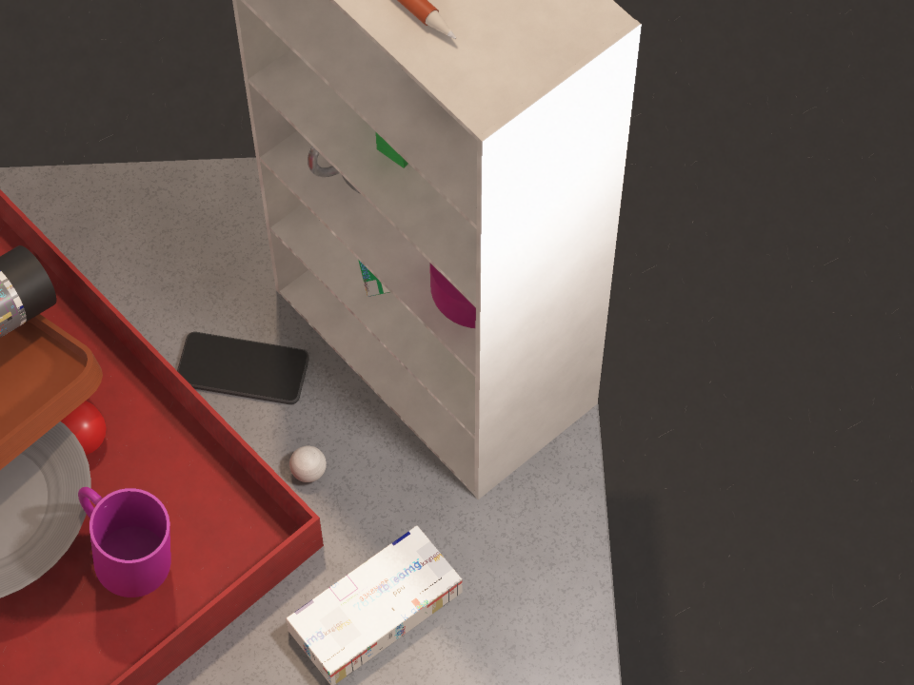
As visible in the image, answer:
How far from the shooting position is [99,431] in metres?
2.443

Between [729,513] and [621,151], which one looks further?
[729,513]

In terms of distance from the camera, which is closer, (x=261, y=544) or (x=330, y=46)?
(x=330, y=46)

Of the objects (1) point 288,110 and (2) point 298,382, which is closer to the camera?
(1) point 288,110

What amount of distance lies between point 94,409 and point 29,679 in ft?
0.979

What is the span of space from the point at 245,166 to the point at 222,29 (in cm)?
116.4

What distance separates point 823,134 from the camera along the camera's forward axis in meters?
3.666

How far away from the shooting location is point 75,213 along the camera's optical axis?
2627 millimetres

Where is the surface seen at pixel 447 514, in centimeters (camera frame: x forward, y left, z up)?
(244.6, 1.0, -18.6)

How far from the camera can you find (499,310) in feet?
6.925

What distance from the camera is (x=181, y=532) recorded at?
2434 millimetres

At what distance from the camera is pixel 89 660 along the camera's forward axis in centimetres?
236.6

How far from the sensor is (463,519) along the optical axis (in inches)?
96.18

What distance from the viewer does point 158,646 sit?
7.535 ft

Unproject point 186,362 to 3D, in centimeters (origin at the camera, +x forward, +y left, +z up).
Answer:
(252.5, 30.2, -2.3)

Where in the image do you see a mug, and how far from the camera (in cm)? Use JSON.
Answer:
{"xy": [129, 539], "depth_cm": 238.9}

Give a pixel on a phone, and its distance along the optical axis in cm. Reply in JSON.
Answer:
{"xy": [244, 367], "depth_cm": 252.2}

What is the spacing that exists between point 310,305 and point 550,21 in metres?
0.752

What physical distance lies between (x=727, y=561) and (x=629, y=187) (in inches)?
25.85
